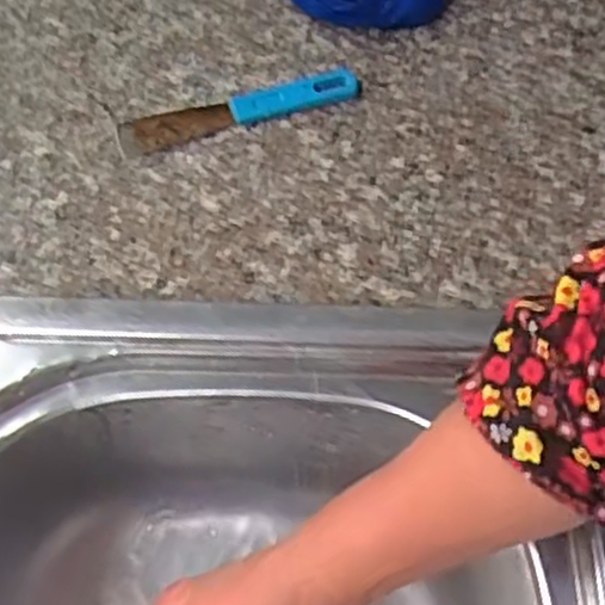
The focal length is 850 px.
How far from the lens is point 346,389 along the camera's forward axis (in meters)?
0.406

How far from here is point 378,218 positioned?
1.433 ft

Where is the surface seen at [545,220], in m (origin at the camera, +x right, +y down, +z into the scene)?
(0.126, -0.043, 0.440)

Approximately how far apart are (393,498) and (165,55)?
274 mm

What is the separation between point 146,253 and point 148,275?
1.2 centimetres

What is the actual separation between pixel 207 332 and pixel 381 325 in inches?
3.24

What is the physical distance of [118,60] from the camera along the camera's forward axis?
0.464m

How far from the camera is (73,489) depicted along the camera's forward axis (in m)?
0.483

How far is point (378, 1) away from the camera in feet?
1.556

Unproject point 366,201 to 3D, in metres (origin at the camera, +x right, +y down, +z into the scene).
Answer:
(0.034, -0.053, 0.441)

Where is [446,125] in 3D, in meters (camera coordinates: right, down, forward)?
(0.080, -0.097, 0.463)

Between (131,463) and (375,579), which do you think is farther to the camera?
(131,463)

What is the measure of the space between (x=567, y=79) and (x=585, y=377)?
0.807ft

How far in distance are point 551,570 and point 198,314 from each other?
0.191 meters

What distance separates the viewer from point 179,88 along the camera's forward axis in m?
0.461

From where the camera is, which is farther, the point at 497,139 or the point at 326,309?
the point at 497,139

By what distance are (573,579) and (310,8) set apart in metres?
0.317

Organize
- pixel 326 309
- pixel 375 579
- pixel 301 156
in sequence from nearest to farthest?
pixel 375 579, pixel 326 309, pixel 301 156

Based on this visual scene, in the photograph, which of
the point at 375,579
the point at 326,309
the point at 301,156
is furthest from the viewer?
the point at 301,156

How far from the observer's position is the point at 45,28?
18.48 inches

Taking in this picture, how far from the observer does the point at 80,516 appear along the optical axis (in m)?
0.492

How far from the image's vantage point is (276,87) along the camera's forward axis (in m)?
0.464

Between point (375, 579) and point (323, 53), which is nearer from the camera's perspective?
point (375, 579)
